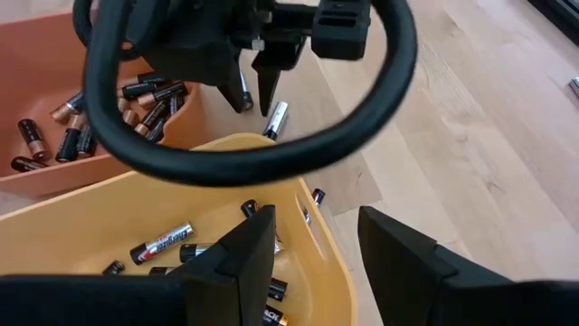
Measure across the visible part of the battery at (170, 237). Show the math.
Physical size ≈ 5.0 cm
Opposite edges: (132, 258), (191, 227)
Size in the image = √((191 − 132)² + (258 − 227)²) = 67 px
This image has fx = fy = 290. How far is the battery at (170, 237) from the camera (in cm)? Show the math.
Distance from the camera = focal length × physical size / size in the image = 290 × 5.0 / 67 = 21.6 cm
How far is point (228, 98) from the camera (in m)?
0.253
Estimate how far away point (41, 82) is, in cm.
29.4
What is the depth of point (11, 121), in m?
0.275
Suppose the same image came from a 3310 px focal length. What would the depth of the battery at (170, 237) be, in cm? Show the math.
Distance from the camera = focal length × physical size / size in the image = 3310 × 5.0 / 67 = 247.0 cm
